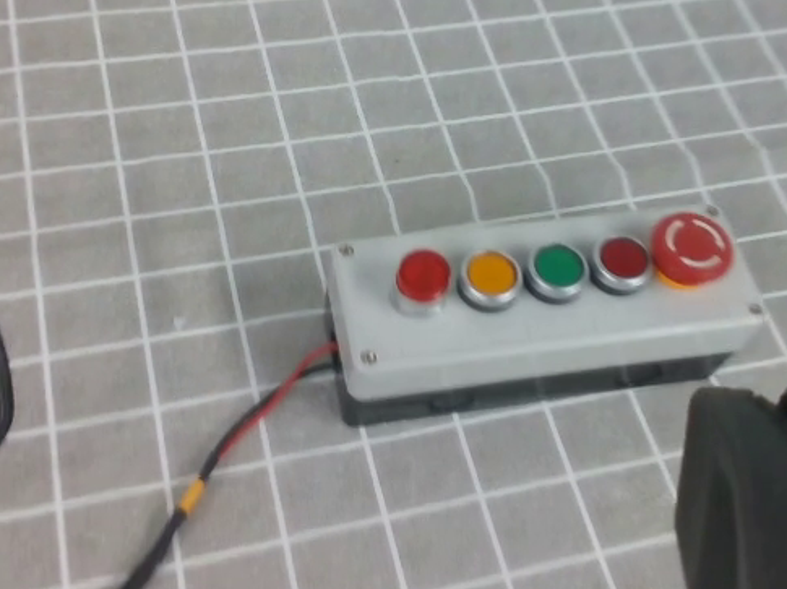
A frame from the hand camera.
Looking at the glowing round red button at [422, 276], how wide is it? 2.4 cm
